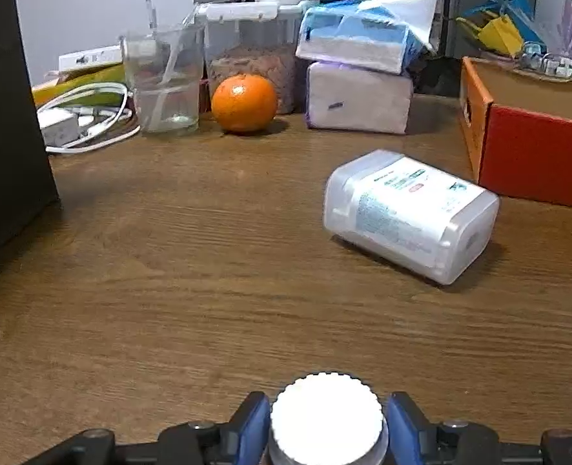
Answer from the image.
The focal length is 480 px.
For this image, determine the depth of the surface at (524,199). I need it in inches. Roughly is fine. Close to 13 in.
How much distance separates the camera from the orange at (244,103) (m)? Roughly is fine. It's 0.44 m away.
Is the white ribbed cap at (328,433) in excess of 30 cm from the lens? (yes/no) No
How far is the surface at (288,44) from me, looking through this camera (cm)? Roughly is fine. The camera is 47 cm from the surface at (288,44).
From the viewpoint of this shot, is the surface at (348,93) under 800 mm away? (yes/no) Yes
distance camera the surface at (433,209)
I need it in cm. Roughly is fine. The depth is 24 cm.
